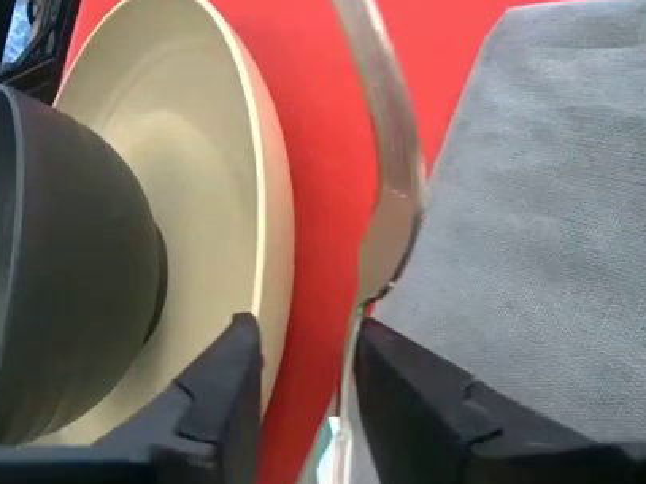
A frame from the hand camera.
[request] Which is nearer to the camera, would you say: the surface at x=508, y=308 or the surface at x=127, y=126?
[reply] the surface at x=508, y=308
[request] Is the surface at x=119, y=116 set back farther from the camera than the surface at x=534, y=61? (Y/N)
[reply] Y
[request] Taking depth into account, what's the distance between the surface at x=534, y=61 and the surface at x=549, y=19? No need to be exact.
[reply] approximately 0.01 m
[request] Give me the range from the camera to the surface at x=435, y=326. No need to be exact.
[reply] approximately 0.14 m
